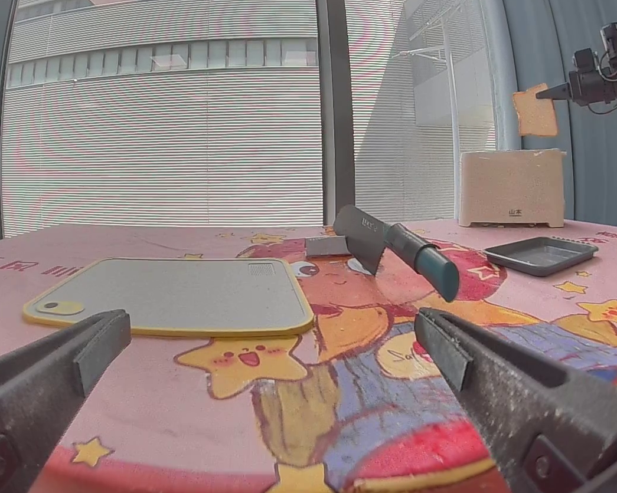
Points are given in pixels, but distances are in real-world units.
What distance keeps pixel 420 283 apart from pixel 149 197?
937 millimetres

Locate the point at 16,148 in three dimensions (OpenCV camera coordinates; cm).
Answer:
(-112.0, -30.9, 83.0)

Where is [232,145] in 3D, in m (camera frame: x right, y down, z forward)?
(-0.249, -0.328, 0.962)

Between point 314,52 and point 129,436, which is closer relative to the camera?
point 129,436

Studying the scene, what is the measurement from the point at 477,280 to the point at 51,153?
128.7 cm

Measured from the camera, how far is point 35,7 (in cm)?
67.7

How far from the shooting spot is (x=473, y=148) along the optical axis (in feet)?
3.540

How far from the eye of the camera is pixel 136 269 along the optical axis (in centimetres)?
33.1

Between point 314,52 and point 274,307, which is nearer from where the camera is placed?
point 274,307

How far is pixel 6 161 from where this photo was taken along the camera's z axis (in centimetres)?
83.6

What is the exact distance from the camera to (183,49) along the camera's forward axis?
0.842 metres

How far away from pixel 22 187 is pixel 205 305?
1.199 m

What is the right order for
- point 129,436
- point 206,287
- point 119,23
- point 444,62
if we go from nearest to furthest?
1. point 129,436
2. point 206,287
3. point 119,23
4. point 444,62

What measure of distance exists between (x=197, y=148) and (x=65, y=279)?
2.528ft

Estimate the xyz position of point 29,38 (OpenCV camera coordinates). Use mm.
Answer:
(-1093, -756, 713)

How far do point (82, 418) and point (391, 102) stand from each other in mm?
1118

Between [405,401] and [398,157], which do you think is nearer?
[405,401]

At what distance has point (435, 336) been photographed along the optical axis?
102 mm

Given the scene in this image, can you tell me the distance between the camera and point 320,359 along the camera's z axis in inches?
7.77

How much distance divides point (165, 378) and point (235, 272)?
188mm

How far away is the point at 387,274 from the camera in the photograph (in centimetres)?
35.8

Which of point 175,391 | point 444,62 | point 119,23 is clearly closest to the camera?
point 175,391

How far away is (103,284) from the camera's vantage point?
0.902ft
